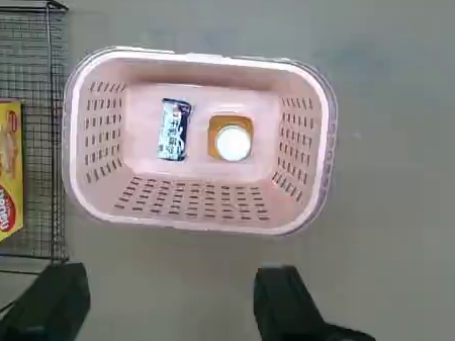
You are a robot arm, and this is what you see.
Which is wider when you consider the real objects, the packet at [172, 129] or the pink basket at [197, 207]?
the pink basket
For the bottle at [232, 143] to reach the location of the packet at [172, 129], what distances along the camera's left/right, up/down and forward/back are needed?
left 7.6 cm, up 2.4 cm, forward 14.0 cm
Which direction on screen, down or up, brings the pink basket at [197, 207] to the bottle at [232, 143]?
up
